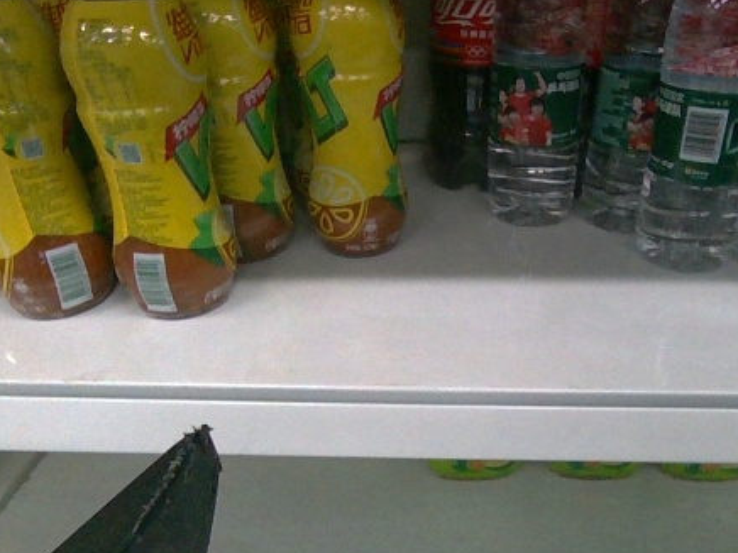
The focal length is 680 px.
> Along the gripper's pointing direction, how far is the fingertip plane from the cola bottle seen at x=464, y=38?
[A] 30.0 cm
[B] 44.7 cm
B
